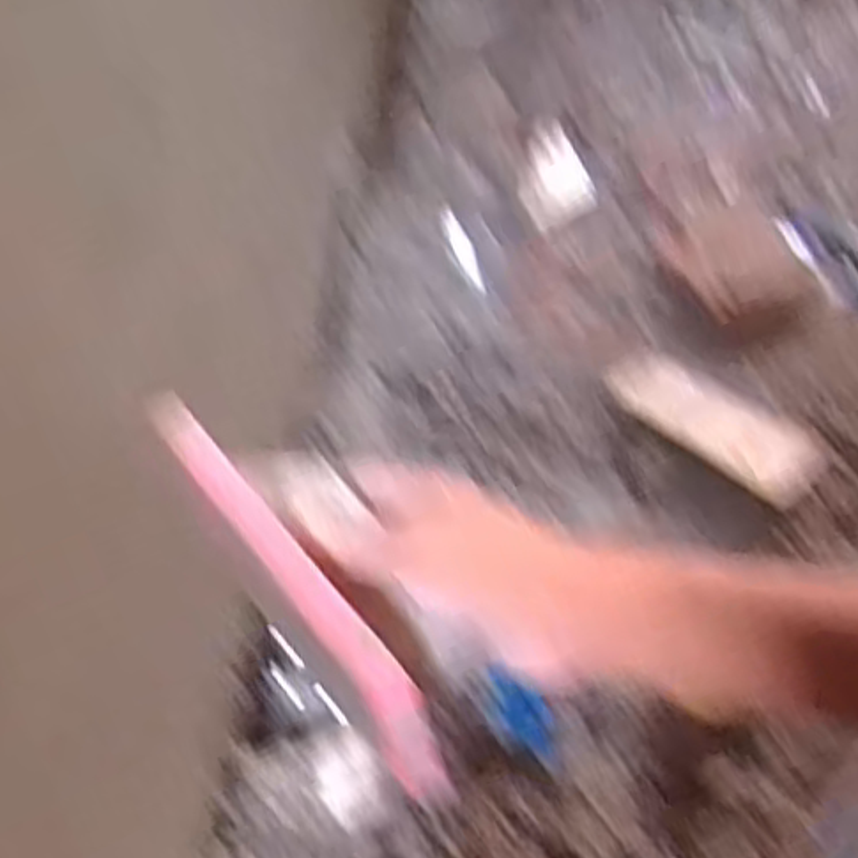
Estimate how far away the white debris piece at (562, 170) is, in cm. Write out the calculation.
Edges: (535, 128), (581, 217)
True size ≈ 10.9 cm
Size in pixels = √((581 - 535)² + (217 - 128)²) = 100 px
Focal length ≈ 1040 px
Depth = focal length · true size / size in pixels = 1040 · 10.9 / 100 = 113.4 cm
